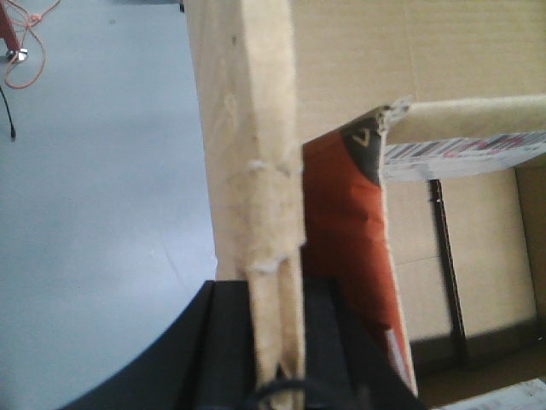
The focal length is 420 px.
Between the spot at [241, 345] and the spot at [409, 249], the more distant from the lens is the spot at [409, 249].
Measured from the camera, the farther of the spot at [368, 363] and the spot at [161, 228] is the spot at [161, 228].
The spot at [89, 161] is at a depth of 108 centimetres.
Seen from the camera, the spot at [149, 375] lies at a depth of 7 centimetres.
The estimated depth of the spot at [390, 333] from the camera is 15 centimetres.
